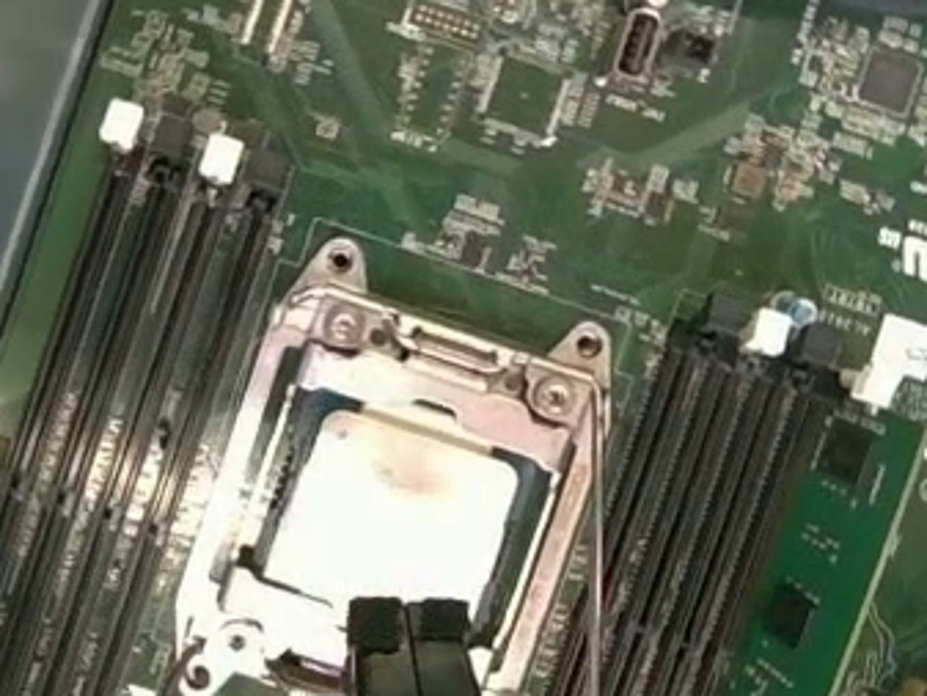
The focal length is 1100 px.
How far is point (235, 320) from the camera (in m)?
0.227
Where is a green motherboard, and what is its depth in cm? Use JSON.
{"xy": [543, 83], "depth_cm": 23.2}
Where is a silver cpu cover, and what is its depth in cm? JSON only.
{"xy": [408, 460], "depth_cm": 22.5}
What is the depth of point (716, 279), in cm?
23.4
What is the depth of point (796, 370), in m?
0.220
